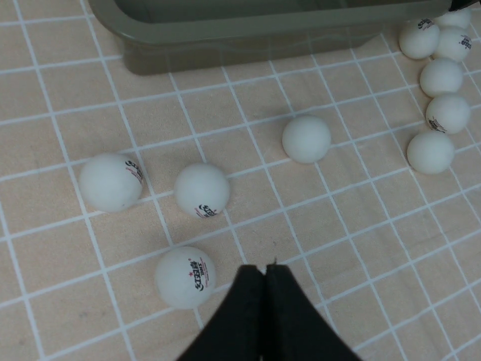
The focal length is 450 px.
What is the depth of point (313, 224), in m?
0.376
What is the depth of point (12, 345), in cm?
27.2
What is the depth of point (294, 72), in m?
0.426
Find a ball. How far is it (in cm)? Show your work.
Position in the image: (109, 181)
Edges: (78, 182), (142, 182)
Span in pixels = 142 - 78 = 64 px
True span ≈ 4.0 cm
Depth = focal length · true span / span in pixels = 450 · 4.0 / 64 = 28.1 cm
